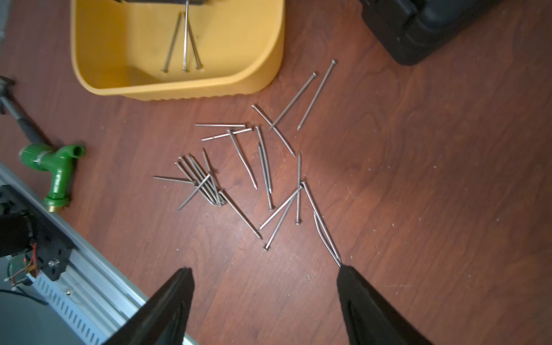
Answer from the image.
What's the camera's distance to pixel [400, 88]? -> Approximately 18.7 centimetres.
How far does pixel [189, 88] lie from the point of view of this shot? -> About 18.0 centimetres from the camera.
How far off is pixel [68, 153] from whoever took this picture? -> Around 29.2 centimetres.
